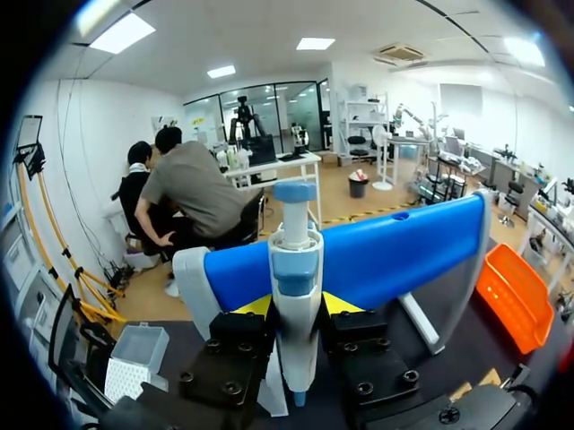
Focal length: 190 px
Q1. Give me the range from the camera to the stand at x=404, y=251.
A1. 0.12 meters

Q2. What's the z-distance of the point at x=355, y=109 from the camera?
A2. 3.84 meters

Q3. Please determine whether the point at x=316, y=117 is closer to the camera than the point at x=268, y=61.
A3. No

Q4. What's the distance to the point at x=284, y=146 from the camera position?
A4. 5.41 meters

